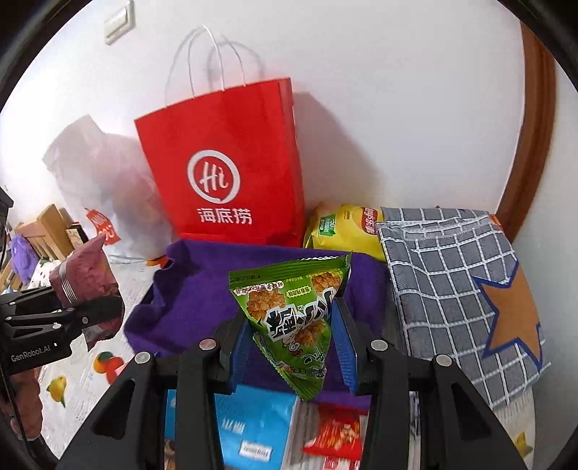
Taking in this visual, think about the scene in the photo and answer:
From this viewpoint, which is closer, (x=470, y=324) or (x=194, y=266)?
(x=470, y=324)

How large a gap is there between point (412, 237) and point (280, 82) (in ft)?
0.946

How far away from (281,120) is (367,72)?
0.178 meters

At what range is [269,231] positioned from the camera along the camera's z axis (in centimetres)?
33.1

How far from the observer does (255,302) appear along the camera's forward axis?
0.338ft

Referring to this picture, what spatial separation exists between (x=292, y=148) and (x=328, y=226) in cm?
14.1

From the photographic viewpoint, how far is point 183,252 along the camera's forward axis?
1.209ft

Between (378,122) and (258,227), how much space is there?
0.844 feet

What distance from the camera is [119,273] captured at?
0.373 metres

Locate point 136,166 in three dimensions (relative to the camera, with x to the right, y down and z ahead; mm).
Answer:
(-297, -150, 325)

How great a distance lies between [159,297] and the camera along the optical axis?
0.973 ft

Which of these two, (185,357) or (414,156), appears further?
(414,156)

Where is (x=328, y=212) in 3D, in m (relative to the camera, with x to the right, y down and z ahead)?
(0.060, -0.057, 0.373)

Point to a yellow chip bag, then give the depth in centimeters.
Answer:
(343, 228), 35.0 centimeters

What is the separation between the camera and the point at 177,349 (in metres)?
0.251

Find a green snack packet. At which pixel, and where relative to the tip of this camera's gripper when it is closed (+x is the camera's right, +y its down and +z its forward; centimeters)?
[293,315], offset (-0.1, -0.3, -2.5)

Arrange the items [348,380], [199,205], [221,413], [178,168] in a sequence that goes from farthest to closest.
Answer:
[199,205], [178,168], [221,413], [348,380]

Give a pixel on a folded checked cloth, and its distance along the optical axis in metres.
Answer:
(459, 282), 0.262 metres

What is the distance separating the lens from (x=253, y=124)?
22.3 cm

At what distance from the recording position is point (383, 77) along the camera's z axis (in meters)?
0.246

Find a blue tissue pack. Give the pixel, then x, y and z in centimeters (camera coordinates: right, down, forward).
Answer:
[249, 427], at (-3.7, 15.4, 14.1)
